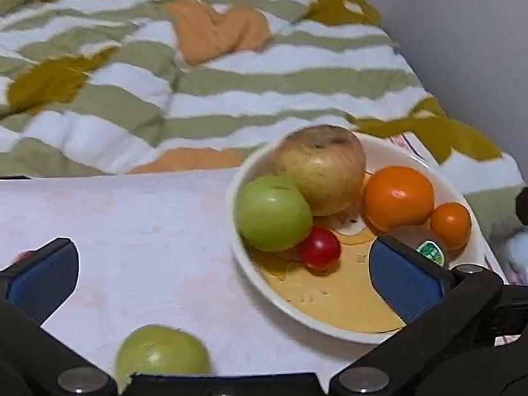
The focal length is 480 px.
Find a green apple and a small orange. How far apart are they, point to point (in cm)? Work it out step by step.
Green apple: pixel (272, 213), depth ≈ 30.5 cm
Small orange: pixel (396, 192), depth ≈ 34.7 cm
Offset across the image ≈ 10.0 cm
Depth offset = 34.7 − 30.5 = 4.2 cm
Straight-line distance = √(offset across the image² + depth offset²) = √(10.0² + 4.2²) = 10.8 cm
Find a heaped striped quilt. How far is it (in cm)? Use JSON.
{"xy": [20, 60], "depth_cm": 80.6}
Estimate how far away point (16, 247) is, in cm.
32.4
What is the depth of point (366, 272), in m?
0.333
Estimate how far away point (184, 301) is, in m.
0.308
